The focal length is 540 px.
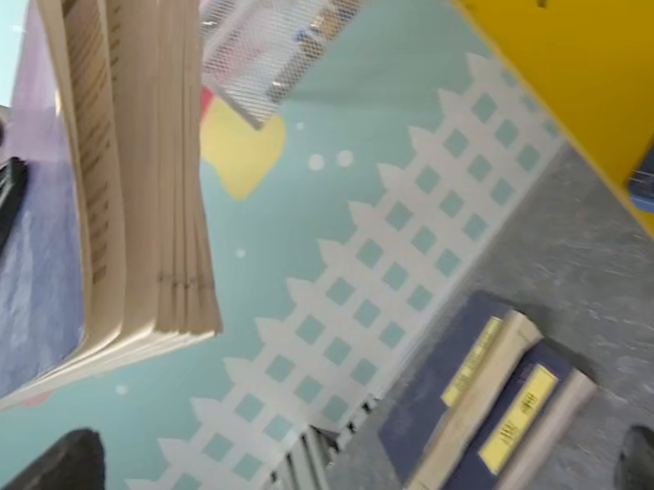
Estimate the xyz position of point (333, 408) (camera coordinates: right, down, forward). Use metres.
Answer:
(0.012, 0.201, 0.764)

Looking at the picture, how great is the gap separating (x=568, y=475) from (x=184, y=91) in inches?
16.18

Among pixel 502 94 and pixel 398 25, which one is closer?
pixel 398 25

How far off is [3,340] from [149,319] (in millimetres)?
92

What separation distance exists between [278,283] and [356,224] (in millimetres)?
121

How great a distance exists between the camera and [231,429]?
28.97 inches

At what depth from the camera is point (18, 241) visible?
21.4 centimetres

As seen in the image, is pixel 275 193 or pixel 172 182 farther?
pixel 275 193

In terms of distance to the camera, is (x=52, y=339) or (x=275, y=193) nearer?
(x=52, y=339)

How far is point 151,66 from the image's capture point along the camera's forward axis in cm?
16.7

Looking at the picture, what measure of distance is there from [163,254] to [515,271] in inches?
20.57

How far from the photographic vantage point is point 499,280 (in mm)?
618

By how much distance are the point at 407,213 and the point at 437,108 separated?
0.447 feet

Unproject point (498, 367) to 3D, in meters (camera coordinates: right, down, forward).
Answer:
(0.162, 0.104, 0.510)

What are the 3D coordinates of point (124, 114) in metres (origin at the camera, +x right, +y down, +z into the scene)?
(-0.063, -0.039, 0.169)

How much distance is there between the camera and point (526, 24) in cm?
28.5

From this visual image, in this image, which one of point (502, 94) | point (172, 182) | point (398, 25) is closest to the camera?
point (172, 182)

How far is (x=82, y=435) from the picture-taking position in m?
0.098

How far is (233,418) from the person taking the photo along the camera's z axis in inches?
28.84

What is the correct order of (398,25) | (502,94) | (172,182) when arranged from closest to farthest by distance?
(172,182) < (398,25) < (502,94)

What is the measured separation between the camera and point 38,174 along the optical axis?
0.679 ft

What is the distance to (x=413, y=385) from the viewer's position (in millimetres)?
611

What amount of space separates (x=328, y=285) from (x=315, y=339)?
70 millimetres
